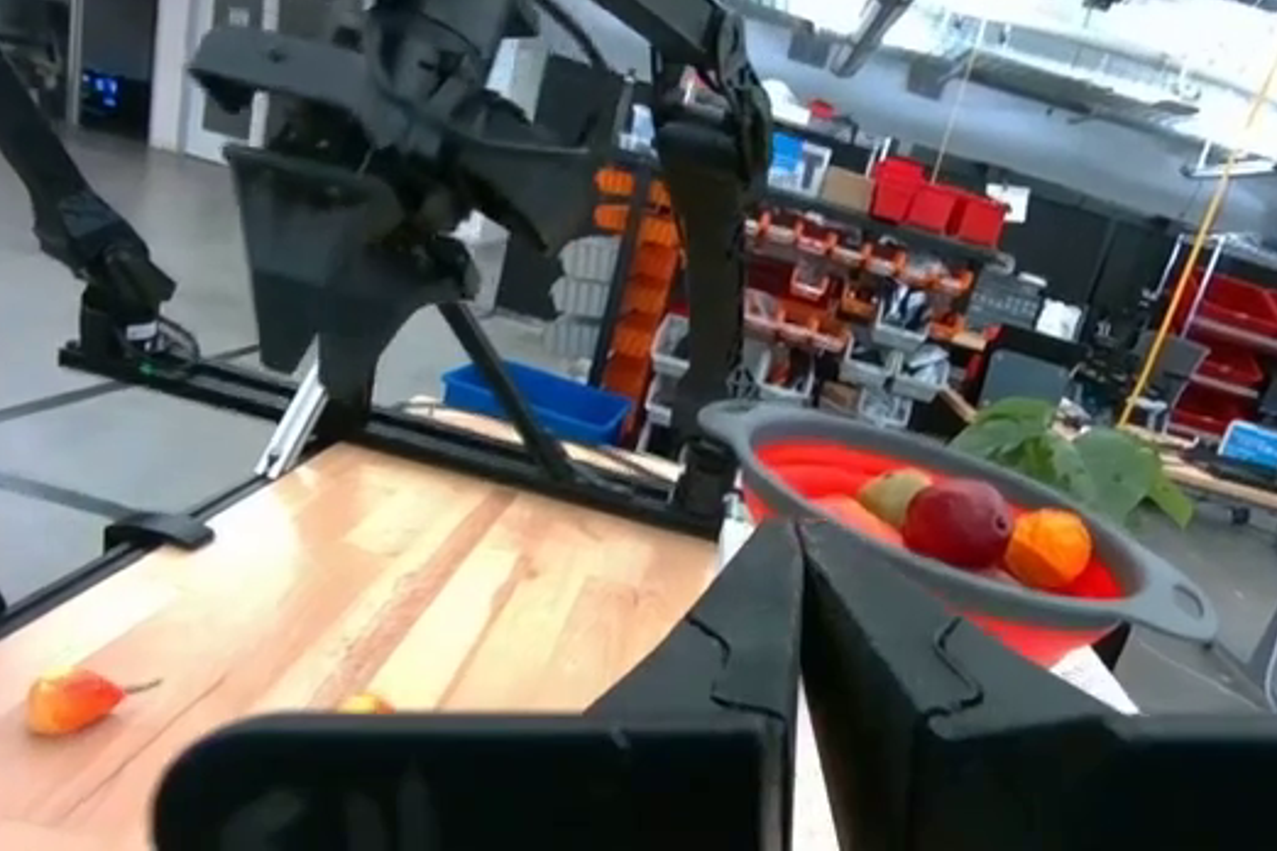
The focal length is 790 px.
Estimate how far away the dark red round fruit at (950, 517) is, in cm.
34.1
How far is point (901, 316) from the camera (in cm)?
248.5
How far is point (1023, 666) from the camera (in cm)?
6.3
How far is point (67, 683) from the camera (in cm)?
37.4
